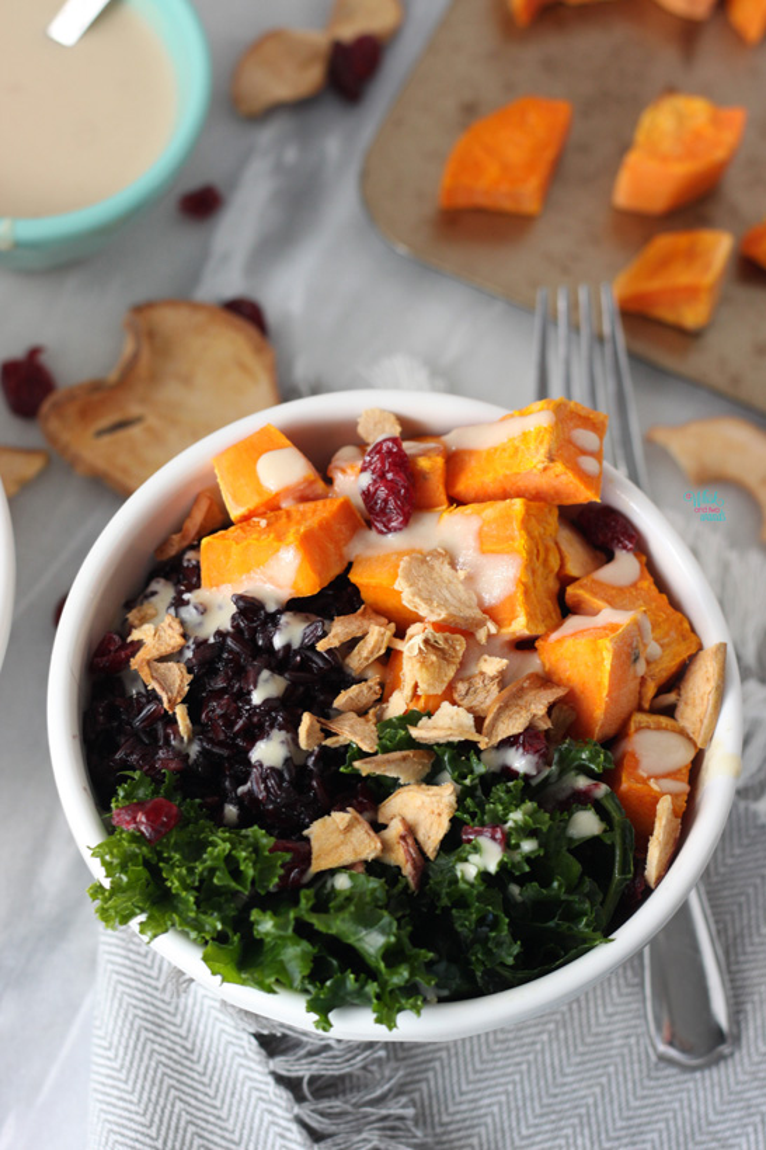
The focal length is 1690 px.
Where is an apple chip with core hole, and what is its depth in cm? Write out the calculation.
Pixel: (163, 392)
Edges: (62, 454), (258, 333)
Size in the image = sqrt((258 - 62)^2 + (454 - 333)^2) = 230 px
Physical size ≈ 5.7 cm
Distance from the camera = focal length * physical size / size in the image = 1690 * 5.7 / 230 = 41.9 cm
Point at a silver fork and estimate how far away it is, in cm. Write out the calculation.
Pixel: (692, 930)
Edges: (580, 289), (703, 1065)
Size in the image = sqrt((703 - 580)^2 + (1065 - 289)^2) = 786 px
Physical size ≈ 17.5 cm
Distance from the camera = focal length * physical size / size in the image = 1690 * 17.5 / 786 = 37.6 cm
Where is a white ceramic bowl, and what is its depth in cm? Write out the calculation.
Pixel: (323, 441)
Edges: (104, 537), (693, 885)
Size in the image = sqrt((693 - 104)^2 + (885 - 537)^2) = 684 px
Physical size ≈ 13.4 cm
Distance from the camera = focal length * physical size / size in the image = 1690 * 13.4 / 684 = 33.1 cm
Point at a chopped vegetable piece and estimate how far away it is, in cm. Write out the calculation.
Pixel: (284, 548)
Edges: (202, 567), (361, 525)
Size in the image = sqrt((361 - 202)^2 + (567 - 525)^2) = 164 px
Physical size ≈ 3.2 cm
Distance from the camera = focal length * physical size / size in the image = 1690 * 3.2 / 164 = 33.0 cm
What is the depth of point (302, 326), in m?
0.44
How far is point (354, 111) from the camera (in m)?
0.46
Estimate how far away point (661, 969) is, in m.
0.38
